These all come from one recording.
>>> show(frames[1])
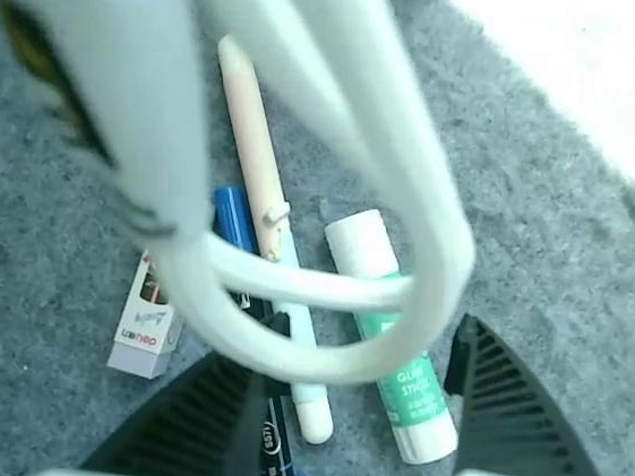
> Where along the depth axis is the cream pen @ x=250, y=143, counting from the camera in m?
approx. 0.175 m
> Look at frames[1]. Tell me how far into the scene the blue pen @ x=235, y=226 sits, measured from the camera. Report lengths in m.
approx. 0.176 m
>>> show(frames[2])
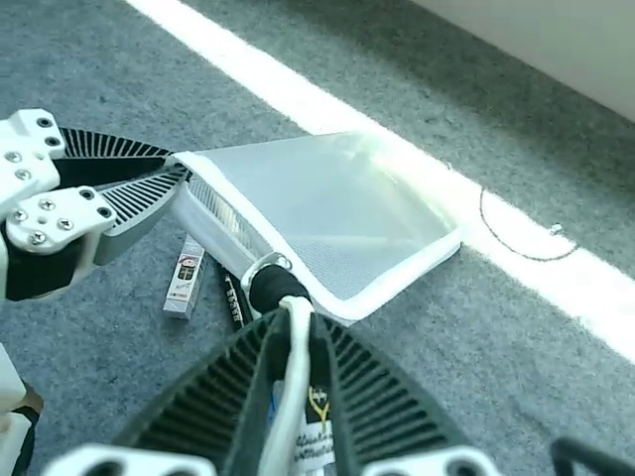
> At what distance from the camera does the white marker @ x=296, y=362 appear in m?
approx. 0.121 m
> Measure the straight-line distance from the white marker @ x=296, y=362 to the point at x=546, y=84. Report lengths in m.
approx. 0.458 m
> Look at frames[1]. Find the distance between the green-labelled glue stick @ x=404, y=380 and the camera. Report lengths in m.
approx. 0.162 m
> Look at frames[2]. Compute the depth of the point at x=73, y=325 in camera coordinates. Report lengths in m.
approx. 0.301 m
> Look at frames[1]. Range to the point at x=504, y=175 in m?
approx. 0.186 m
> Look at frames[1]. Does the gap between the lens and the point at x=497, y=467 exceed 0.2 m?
no
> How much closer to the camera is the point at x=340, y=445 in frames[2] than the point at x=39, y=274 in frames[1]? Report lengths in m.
0.098 m
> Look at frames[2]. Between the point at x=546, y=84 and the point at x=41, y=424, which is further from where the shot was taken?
the point at x=546, y=84
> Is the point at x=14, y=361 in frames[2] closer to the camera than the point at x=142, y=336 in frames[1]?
no
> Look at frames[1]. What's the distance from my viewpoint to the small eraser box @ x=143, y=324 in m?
approx. 0.165 m
